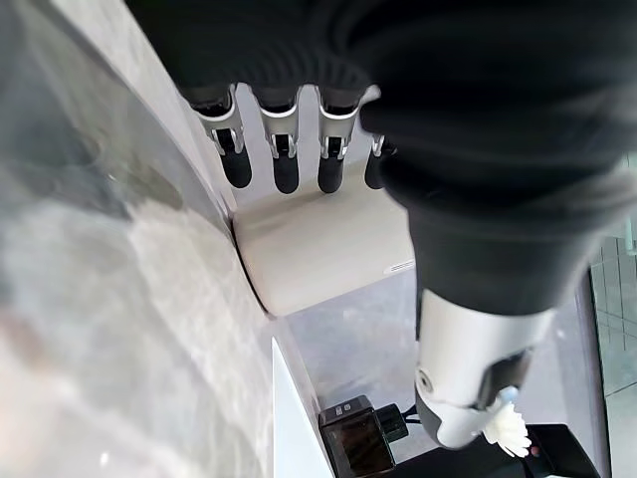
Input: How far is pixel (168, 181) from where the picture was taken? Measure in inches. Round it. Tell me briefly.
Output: Along the camera's viewing axis, pixel (168, 181) is 4 inches out.
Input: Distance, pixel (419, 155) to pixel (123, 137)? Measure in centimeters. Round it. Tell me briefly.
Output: As the crow flies, pixel (419, 155) to pixel (123, 137) is 7 centimeters.
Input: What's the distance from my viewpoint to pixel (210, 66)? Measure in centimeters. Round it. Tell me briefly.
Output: Pixel (210, 66) appears at a camera distance of 7 centimeters.
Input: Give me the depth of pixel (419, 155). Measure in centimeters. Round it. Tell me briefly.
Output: Pixel (419, 155) sits 6 centimeters from the camera.
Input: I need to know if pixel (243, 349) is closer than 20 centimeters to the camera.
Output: yes
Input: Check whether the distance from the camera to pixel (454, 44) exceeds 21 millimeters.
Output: yes
